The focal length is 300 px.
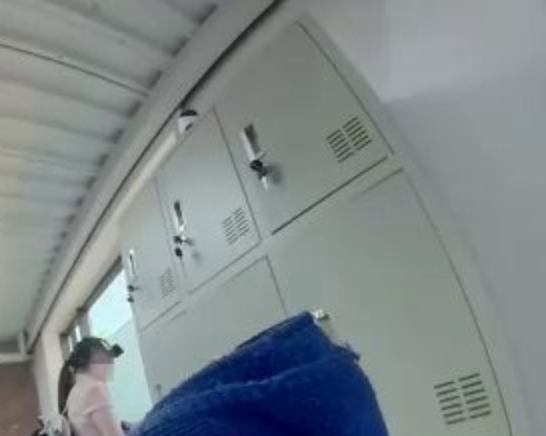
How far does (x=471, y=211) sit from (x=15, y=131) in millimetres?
2280

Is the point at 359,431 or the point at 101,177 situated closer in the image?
the point at 359,431

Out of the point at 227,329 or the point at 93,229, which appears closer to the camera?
the point at 227,329

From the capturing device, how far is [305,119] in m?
0.615

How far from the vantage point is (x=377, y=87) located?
3.400 ft

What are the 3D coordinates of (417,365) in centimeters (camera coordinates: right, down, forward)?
(21.6, 20.3, 38.1)

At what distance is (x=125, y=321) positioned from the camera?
7.665 feet

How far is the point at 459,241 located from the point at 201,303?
0.560 meters

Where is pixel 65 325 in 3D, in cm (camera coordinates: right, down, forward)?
(-273.3, 124.9, 325.8)

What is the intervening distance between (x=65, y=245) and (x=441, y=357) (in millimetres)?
2967

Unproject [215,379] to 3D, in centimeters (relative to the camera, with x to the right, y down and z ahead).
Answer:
(-2.0, 5.3, 9.0)

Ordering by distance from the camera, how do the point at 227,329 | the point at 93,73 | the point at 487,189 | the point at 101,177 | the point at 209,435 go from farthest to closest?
the point at 101,177, the point at 93,73, the point at 487,189, the point at 227,329, the point at 209,435

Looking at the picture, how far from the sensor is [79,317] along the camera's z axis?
10.172ft

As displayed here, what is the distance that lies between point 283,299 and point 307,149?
0.290m

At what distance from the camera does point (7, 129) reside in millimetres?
1504

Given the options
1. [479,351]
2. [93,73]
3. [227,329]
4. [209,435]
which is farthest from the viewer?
[93,73]

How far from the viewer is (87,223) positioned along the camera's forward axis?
2146 mm

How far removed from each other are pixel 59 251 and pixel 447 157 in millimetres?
3102

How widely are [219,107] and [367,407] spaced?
0.815 m

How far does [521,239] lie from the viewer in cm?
66.6

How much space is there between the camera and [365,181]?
0.509m

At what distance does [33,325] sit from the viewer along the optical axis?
332.0 cm

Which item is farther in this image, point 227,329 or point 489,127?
point 489,127
